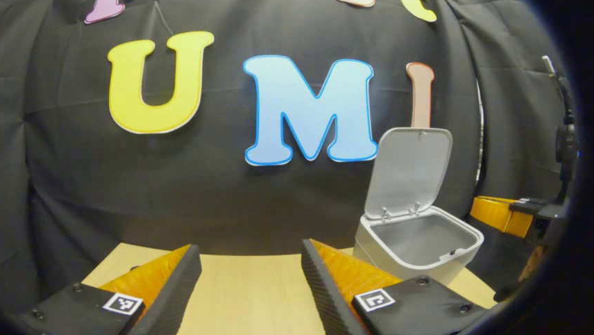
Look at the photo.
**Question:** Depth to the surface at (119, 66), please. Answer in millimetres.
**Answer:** 470 millimetres

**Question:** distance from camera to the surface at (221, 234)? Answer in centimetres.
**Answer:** 62.8 centimetres

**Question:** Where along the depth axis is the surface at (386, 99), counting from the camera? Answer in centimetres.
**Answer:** 63.5 centimetres

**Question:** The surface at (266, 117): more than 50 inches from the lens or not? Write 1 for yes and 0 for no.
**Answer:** 0

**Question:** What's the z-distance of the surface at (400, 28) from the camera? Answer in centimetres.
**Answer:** 60.1 centimetres

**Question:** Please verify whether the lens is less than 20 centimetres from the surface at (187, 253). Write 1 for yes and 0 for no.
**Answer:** 1

